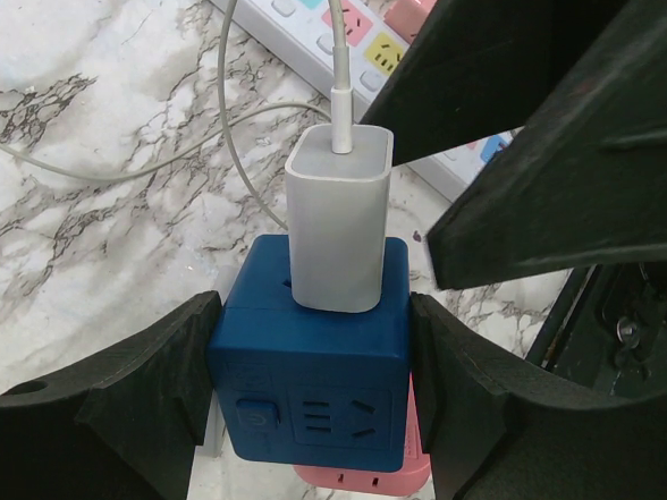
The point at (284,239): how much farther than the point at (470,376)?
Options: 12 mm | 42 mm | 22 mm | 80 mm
80 mm
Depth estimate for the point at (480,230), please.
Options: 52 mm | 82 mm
82 mm
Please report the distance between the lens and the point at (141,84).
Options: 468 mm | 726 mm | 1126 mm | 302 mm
302 mm
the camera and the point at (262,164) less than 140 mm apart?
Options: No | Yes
No
